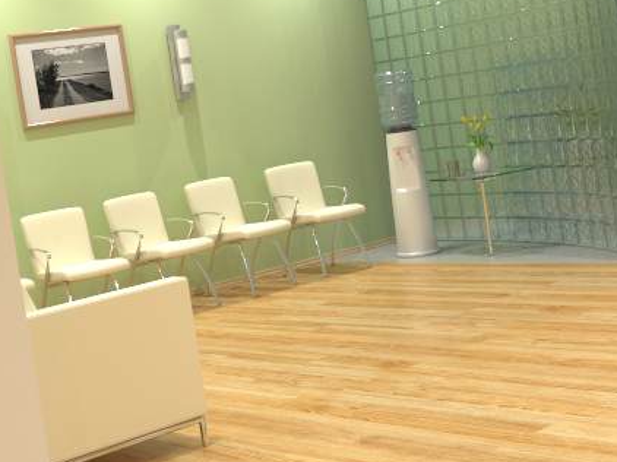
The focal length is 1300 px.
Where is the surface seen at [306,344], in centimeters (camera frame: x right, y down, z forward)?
(-2, 66, 761)

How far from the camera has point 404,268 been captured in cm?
1009

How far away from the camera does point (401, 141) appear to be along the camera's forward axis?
10.5 meters

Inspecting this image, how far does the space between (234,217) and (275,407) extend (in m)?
4.15

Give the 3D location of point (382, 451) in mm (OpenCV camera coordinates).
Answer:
(286, 870, 5237)

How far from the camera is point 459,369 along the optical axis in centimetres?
648

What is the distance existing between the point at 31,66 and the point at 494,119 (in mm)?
3752

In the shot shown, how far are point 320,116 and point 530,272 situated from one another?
280cm

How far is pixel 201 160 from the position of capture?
10.3m

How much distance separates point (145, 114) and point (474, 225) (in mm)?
2978

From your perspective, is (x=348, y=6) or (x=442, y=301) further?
(x=348, y=6)

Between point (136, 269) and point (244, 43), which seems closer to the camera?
point (136, 269)

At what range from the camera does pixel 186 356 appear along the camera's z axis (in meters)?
5.55

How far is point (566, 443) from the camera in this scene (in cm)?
504

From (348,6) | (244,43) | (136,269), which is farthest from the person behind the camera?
(348,6)

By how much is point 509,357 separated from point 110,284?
3.95m

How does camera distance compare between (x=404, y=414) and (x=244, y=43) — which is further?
(x=244, y=43)

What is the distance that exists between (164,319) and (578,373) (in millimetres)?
1942

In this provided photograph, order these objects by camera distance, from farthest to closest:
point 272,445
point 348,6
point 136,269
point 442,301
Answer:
point 348,6 > point 136,269 > point 442,301 > point 272,445

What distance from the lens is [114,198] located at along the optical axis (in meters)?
9.71

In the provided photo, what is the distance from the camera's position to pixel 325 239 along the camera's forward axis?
11.2 meters

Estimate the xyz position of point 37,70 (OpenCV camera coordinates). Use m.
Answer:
(-1.97, -1.17, 9.26)

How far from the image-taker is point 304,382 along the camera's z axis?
6.63 m
